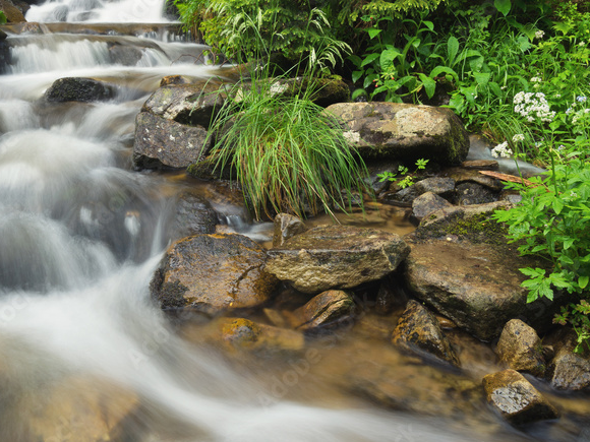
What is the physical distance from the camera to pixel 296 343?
3323 mm

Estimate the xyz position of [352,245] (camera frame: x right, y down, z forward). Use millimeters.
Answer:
(386, 160, 3645)

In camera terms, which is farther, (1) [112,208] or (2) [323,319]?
(1) [112,208]

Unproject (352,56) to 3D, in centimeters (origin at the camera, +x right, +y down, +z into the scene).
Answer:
(63, -186, 566)

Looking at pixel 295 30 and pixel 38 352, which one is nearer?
pixel 38 352

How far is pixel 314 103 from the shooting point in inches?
214

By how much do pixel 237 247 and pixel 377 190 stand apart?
1.70 metres

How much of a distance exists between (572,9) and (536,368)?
474 cm

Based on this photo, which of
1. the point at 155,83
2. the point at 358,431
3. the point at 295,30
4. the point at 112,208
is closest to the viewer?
the point at 358,431

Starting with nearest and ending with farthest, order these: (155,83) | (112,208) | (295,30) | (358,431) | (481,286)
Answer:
1. (358,431)
2. (481,286)
3. (112,208)
4. (295,30)
5. (155,83)

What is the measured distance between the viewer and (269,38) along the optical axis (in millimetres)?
5367

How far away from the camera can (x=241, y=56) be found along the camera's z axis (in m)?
5.75

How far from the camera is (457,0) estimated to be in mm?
5862

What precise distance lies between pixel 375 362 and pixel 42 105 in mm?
4899

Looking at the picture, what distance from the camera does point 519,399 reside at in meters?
2.86

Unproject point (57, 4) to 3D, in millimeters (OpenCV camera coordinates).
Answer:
(-5090, -4644, 10001)

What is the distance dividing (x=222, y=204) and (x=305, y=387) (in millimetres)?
1996

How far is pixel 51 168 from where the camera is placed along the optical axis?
4.66m

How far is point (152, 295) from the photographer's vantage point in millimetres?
3682

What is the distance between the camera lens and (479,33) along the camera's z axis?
5.77m

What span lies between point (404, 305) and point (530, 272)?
85cm

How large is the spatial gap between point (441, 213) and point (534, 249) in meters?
0.92

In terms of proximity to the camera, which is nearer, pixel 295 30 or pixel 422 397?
pixel 422 397
